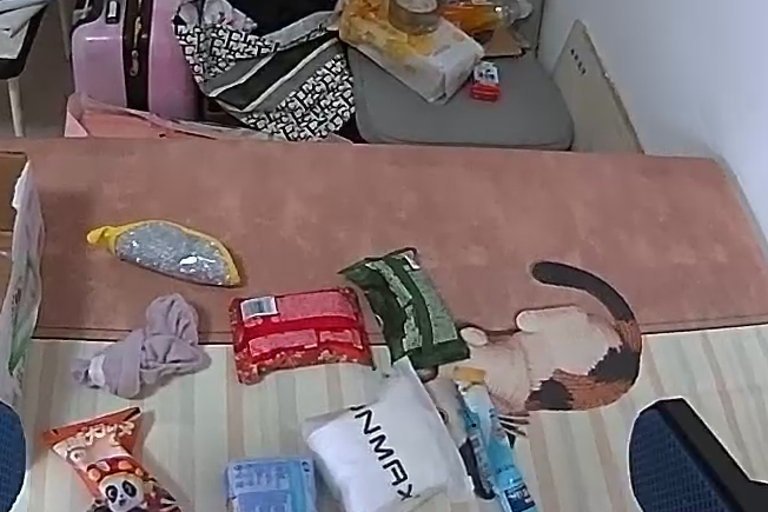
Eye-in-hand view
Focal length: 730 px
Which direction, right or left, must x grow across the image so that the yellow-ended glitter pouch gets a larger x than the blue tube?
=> Left.
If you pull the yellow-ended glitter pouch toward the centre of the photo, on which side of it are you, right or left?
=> Right.
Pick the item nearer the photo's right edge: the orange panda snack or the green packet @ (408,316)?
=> The green packet.
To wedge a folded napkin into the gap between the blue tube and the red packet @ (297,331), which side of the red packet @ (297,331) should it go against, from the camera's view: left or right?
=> Right.
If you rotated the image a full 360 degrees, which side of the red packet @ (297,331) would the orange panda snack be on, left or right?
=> Left.
